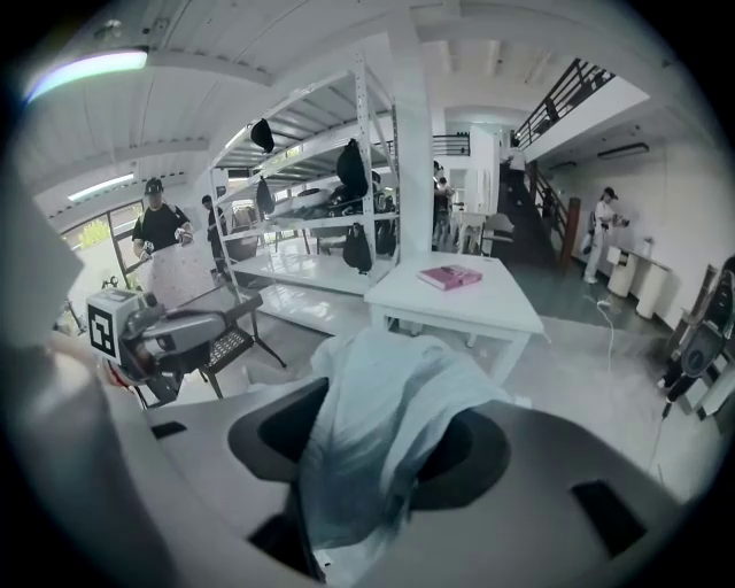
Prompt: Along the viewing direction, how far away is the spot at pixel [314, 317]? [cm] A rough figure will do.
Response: Roughly 158 cm.

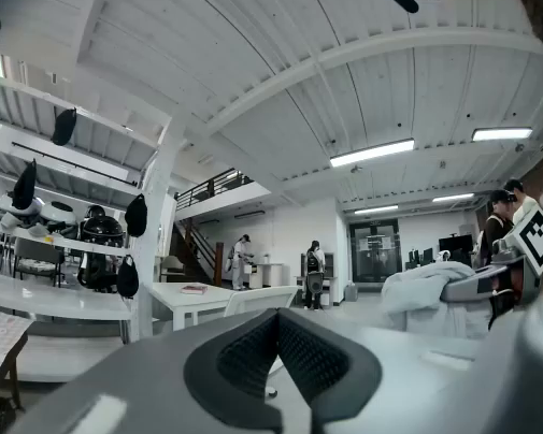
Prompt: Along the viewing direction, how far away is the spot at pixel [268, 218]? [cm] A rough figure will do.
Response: Roughly 516 cm.

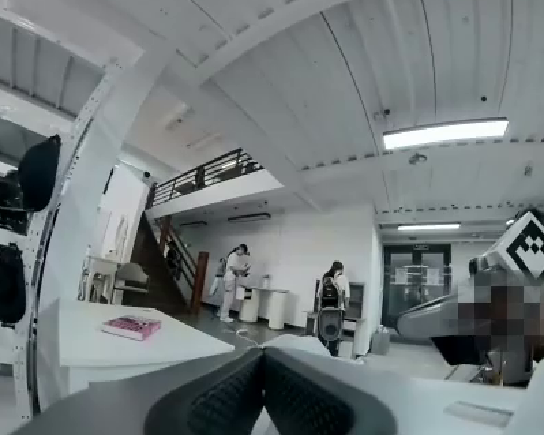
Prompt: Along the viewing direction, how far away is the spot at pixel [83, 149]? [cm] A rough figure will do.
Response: Roughly 96 cm.

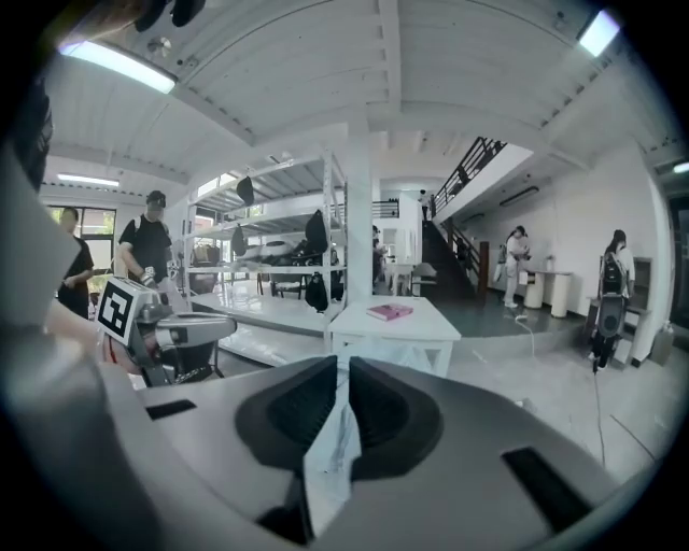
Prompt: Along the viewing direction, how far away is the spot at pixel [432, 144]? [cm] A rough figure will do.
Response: Roughly 507 cm.

